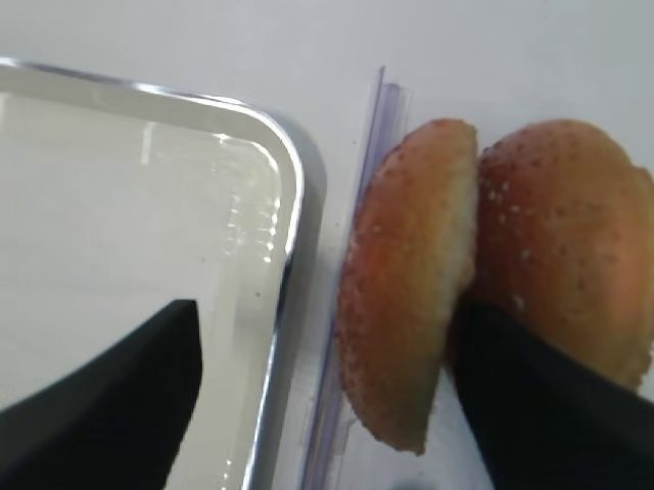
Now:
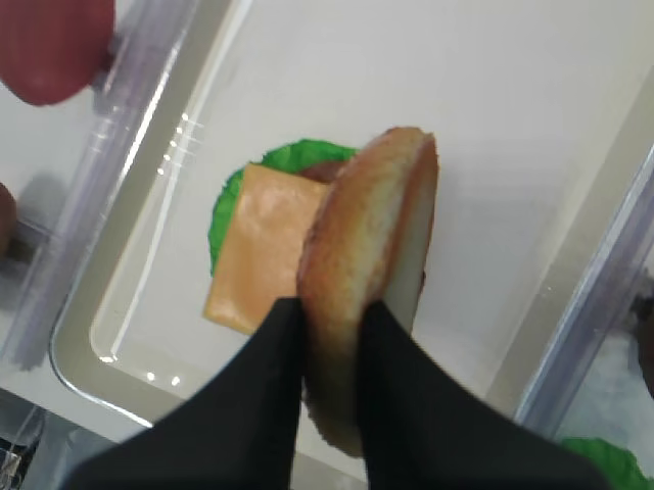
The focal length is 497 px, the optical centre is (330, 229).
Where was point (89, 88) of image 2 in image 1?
out of view
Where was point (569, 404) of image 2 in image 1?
out of view
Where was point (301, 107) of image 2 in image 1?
out of view
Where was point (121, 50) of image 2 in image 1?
out of view
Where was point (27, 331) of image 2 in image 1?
out of view
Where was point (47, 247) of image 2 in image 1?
out of view
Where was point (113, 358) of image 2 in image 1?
out of view
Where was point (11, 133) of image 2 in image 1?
out of view
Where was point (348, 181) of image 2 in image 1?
moved
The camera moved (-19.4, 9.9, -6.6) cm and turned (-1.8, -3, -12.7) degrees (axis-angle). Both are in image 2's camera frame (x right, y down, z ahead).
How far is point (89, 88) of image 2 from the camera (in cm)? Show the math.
In image 1: out of view, so can't triangulate
Estimated depth ≈ 29.8 cm
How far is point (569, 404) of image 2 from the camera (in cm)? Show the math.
In image 1: out of view, so can't triangulate
Estimated depth ≈ 28.1 cm
